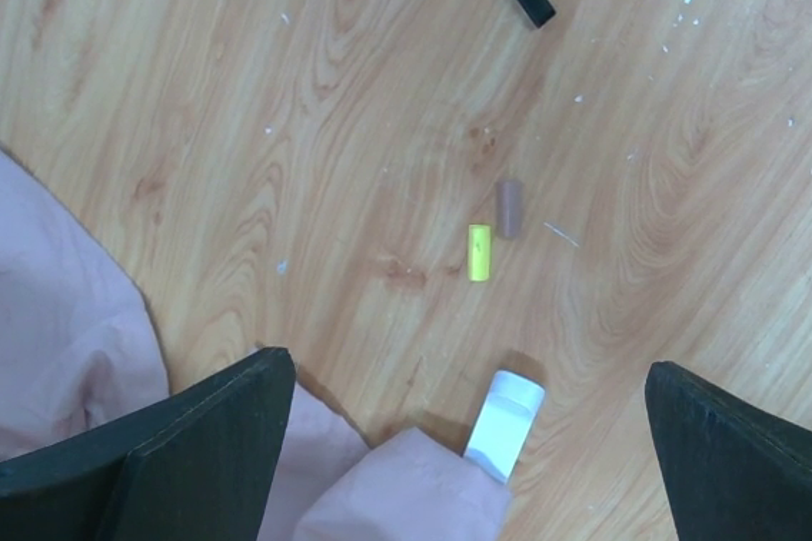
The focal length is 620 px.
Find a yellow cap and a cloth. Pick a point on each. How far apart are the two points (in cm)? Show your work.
Yellow cap: pixel (481, 231), depth ~ 34.0 cm
Cloth: pixel (5, 345), depth ~ 44.1 cm
Gap across the image ~ 35.0 cm
Depth gap = 44.1 - 34.0 = 10.1 cm
Total distance = sqrt(gap across the image**2 + depth gap**2) = sqrt(35.0**2 + 10.1**2) = 36.4 cm
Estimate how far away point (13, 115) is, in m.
0.41
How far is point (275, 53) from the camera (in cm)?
35.7
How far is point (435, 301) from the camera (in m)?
0.36
